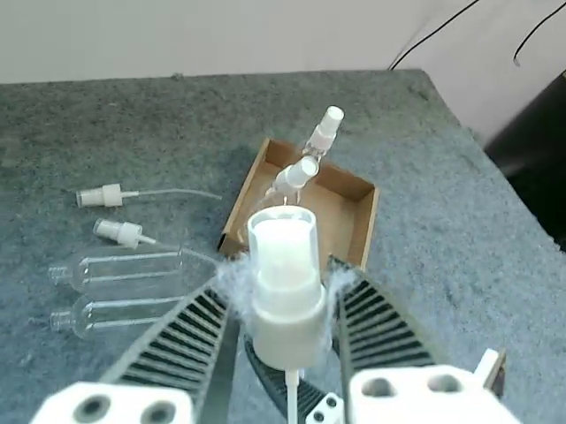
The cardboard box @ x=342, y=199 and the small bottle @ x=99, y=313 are thirty-one centimetres apart.
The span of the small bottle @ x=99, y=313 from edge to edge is three centimetres.
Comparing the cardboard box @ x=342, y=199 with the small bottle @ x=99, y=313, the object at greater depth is the cardboard box.
